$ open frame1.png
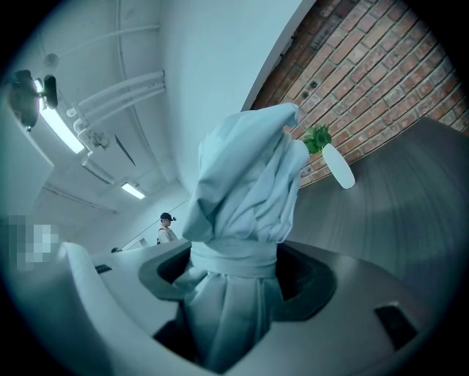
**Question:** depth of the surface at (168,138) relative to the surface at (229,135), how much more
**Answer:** 2.237 meters

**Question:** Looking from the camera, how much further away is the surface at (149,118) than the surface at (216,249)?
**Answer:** 1.561 meters

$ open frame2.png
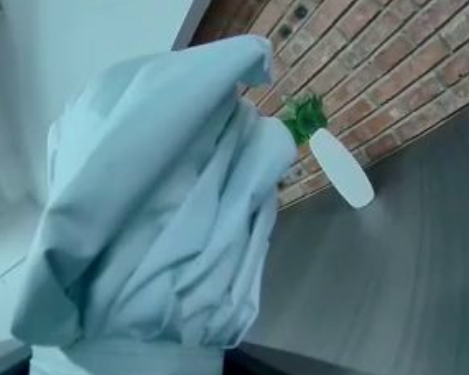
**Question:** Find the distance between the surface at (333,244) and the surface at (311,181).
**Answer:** 0.387 meters

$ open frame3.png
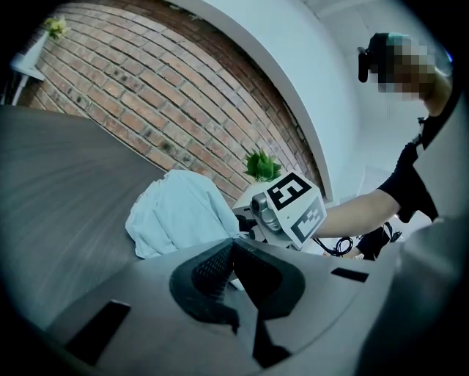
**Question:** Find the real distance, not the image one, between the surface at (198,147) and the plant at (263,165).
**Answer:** 0.294 meters

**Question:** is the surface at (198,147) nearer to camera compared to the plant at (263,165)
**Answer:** no

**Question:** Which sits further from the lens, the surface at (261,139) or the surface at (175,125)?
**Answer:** the surface at (261,139)

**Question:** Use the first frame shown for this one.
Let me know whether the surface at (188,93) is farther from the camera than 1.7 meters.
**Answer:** no

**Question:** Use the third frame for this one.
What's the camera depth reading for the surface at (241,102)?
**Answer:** 0.463 meters

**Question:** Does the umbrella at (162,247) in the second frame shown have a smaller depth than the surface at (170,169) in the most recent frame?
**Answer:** yes

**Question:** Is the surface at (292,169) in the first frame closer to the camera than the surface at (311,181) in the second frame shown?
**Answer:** yes

